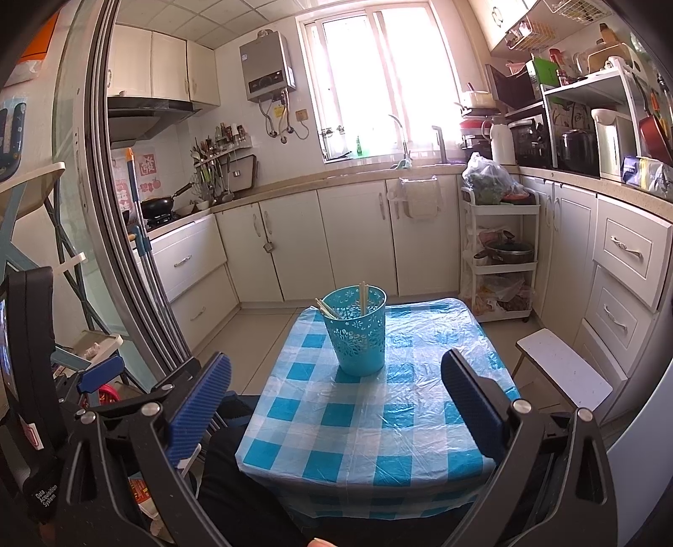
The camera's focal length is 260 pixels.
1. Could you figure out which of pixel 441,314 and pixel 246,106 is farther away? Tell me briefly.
Pixel 246,106.
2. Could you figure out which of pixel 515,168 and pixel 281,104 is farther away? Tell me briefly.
Pixel 281,104.
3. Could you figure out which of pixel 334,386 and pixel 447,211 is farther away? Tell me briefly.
Pixel 447,211.
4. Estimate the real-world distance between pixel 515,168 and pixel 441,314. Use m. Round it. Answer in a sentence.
They're about 1.0 m apart.
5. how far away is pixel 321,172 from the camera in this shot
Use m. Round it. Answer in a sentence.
I'd estimate 1.8 m.
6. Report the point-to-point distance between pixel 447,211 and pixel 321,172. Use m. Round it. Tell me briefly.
1.0 m or so.
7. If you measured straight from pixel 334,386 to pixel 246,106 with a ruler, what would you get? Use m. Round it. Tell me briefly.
Approximately 2.1 m.
